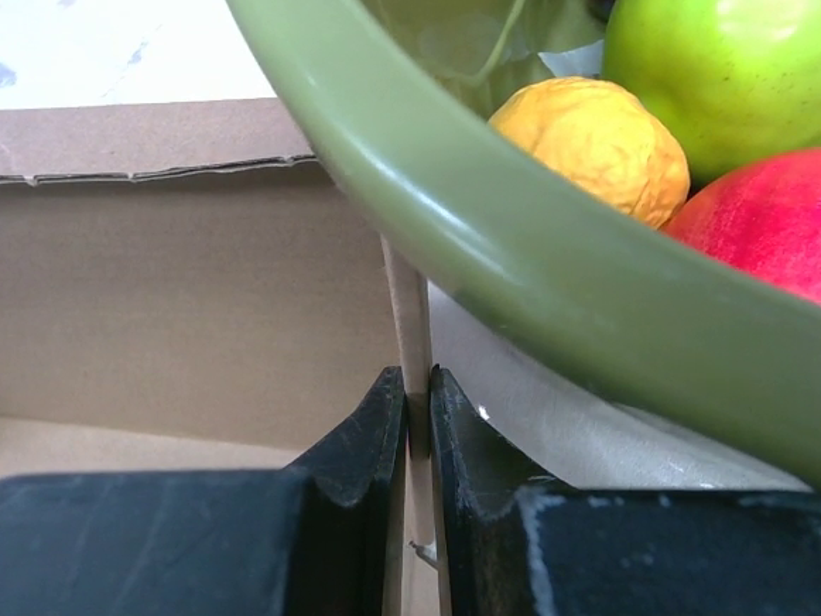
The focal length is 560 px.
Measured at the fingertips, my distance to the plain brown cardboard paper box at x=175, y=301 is 3in.
